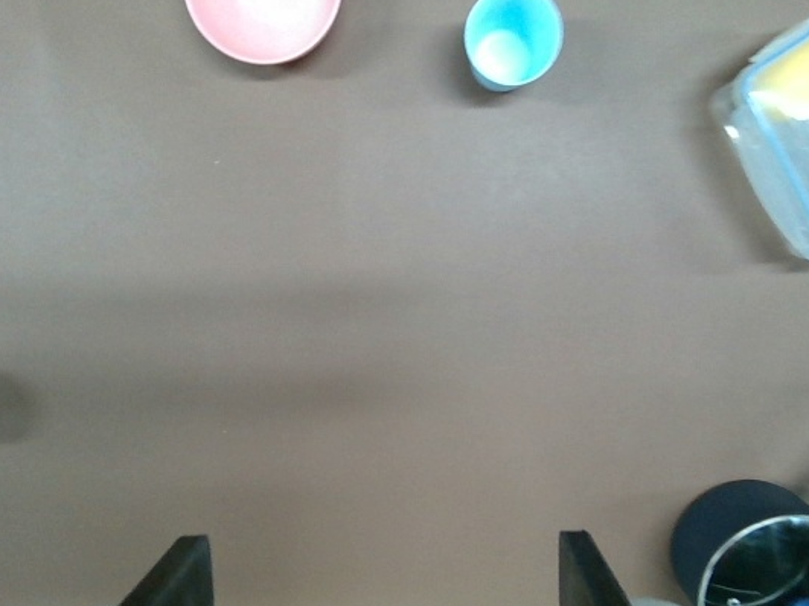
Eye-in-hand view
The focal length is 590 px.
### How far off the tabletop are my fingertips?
436 mm

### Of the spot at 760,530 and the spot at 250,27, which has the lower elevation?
The spot at 250,27

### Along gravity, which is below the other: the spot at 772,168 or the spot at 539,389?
The spot at 539,389

